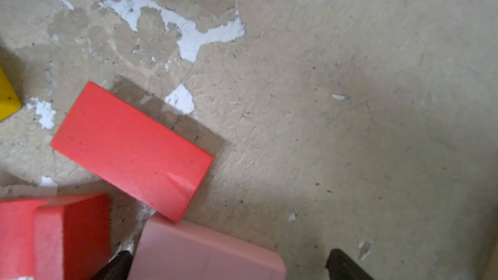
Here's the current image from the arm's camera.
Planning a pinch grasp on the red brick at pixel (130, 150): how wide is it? ~3.0 centimeters
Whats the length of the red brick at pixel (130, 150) ~6.0 centimeters
